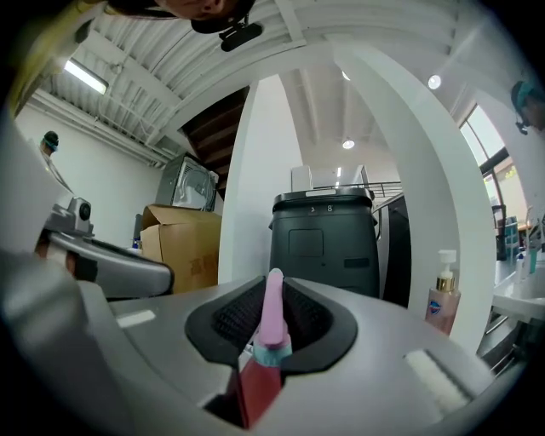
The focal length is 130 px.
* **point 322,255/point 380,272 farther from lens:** Point 380,272
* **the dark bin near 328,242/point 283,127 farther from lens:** Point 283,127
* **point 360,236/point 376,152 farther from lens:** Point 376,152
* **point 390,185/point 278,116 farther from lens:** Point 390,185
